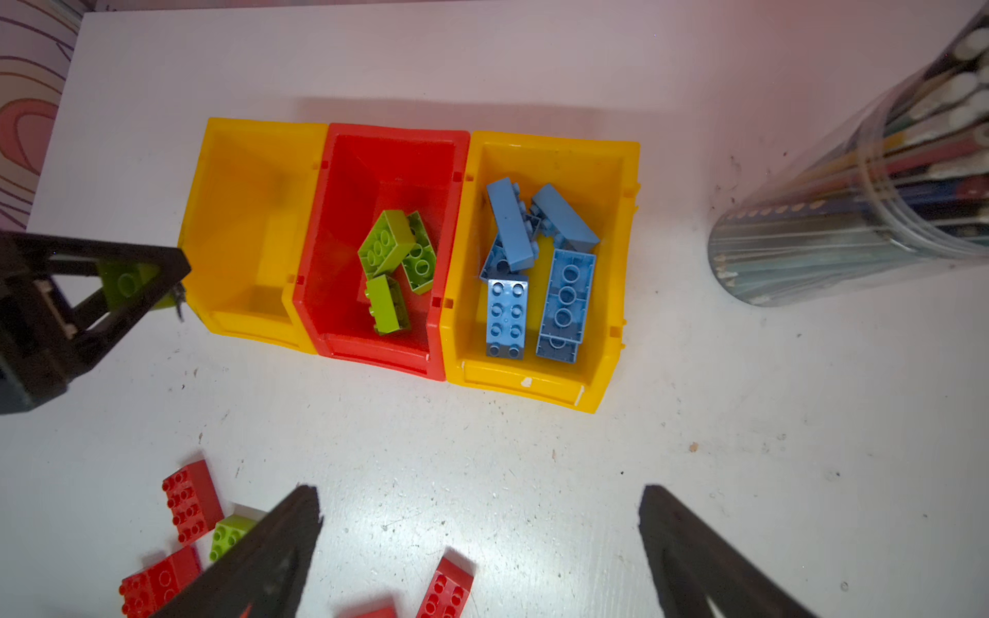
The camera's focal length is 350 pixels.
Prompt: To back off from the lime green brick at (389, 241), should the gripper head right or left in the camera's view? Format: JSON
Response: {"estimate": "right"}

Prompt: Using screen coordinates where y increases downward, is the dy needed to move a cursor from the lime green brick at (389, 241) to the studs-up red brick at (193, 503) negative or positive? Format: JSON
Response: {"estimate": "positive"}

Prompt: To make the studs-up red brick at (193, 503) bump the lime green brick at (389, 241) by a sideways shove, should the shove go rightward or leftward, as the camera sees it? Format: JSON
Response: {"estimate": "rightward"}

